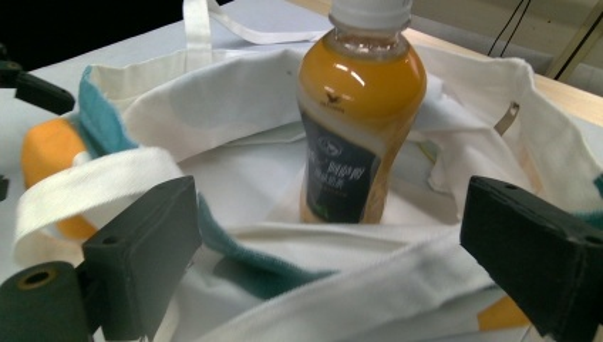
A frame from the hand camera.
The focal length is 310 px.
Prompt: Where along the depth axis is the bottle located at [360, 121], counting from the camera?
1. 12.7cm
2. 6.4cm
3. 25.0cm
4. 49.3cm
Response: 1. 12.7cm

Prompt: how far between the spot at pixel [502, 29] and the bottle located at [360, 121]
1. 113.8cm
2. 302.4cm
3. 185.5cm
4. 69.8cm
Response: 3. 185.5cm

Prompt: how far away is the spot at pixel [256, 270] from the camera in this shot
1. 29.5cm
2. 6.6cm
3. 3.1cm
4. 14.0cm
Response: 4. 14.0cm

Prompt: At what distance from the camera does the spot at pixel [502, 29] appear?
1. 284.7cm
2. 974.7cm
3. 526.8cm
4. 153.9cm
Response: 4. 153.9cm

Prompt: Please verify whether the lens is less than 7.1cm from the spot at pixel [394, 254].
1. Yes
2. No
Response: 2. No

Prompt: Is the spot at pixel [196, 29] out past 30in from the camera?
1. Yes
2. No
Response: 2. No

